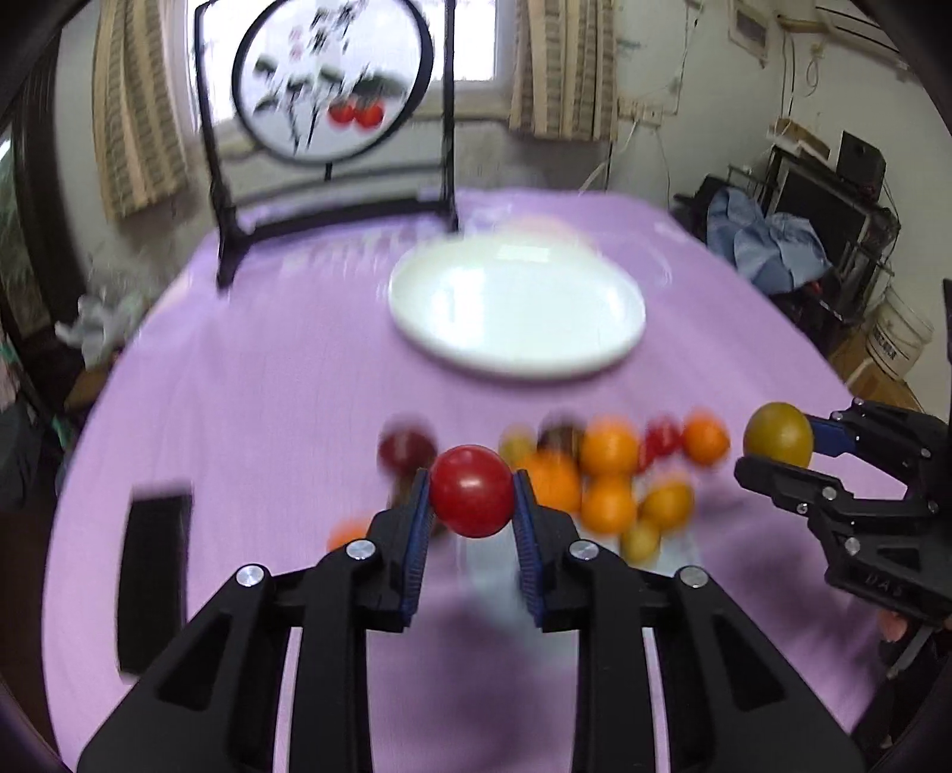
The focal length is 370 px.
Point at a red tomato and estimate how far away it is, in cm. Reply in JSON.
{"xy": [470, 481], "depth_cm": 10.5}
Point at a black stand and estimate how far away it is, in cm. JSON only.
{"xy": [236, 239], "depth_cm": 43.6}
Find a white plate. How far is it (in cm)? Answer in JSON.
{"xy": [507, 304], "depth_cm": 36.7}
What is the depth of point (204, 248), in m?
0.499
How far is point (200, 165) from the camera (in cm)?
72.7
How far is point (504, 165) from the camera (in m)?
1.005
